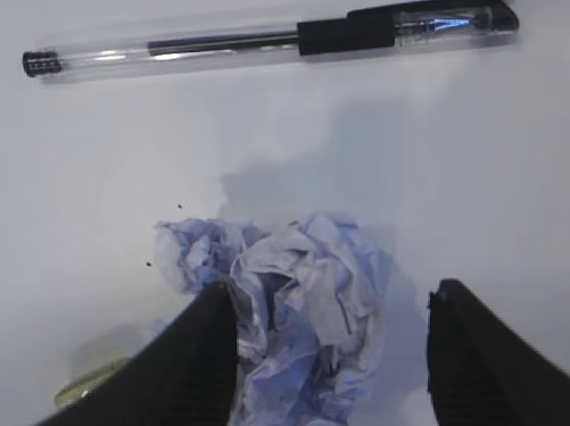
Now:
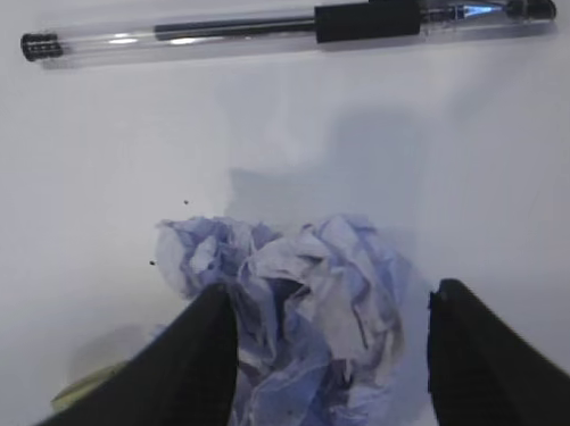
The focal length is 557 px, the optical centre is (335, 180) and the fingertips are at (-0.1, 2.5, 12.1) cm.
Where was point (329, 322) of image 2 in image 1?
[315, 310]
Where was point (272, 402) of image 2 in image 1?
[264, 389]
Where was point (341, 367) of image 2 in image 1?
[329, 355]
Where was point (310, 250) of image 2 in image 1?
[296, 245]
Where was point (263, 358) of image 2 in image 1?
[255, 348]
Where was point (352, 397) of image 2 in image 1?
[338, 382]
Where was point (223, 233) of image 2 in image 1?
[216, 234]
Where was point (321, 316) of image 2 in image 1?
[308, 305]
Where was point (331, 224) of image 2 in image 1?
[315, 221]
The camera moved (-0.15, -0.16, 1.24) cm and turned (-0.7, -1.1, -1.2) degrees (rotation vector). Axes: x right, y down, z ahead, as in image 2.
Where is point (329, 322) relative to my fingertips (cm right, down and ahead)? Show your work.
Match in image 1: (315, 310)
Lens distortion: small
Without the rotation = (315, 310) rotated by (0.7, 1.1, 1.2) degrees = (323, 302)
Shift in y = 302 - 322 = -20 px
Pixels from centre = 302 - 180 = 122 px
Depth = (focal length * move down - pixels from centre * move ahead) / shift = (557 * (-0.16) - 122 * 1.24) / (-20) = (-89.12 - 151.28) / (-20) = -240.4 / (-20) = 12.0 cm
Right of the camera = (x - centre x) * depth / focal length = (329 - 335) * 12.0 / 557 = -0.1 cm
Down from the camera = (y - centre y) * depth / focal length = (322 - 180) * 12.0 / 557 = 3.1 cm
From the fingertips = (right, down, depth) - fingertips = (-0.1, 3.1, 12.0) - (-0.1, 2.5, 12.1) = (0.0, 0.6, -0.1) cm
Would closing now pinch that exact spot? yes
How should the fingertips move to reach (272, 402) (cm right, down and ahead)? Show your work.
Match in image 1: (264, 389)
Lens distortion: small
Without the rotation = (264, 389) rotated by (0.7, 1.1, 1.2) degrees = (271, 379)
Shift in y = 379 - 402 = -23 px
Pixels from centre = 379 - 180 = 199 px
Depth = (focal length * move down - pixels from centre * move ahead) / shift = (557 * (-0.16) - 199 * 1.24) / (-23) = (-89.12 - 246.76) / (-23) = -335.88 / (-23) = 14.6 cm
Right of the camera = (x - centre x) * depth / focal length = (272 - 335) * 14.6 / 557 = -1.7 cm
Down from the camera = (y - centre y) * depth / focal length = (402 - 180) * 14.6 / 557 = 5.8 cm
From the fingertips = (right, down, depth) - fingertips = (-1.7, 5.8, 14.6) - (-0.1, 2.5, 12.1) = (-1.6, 3.3, 2.5) cm
Would closing now pinch that exact spot? no
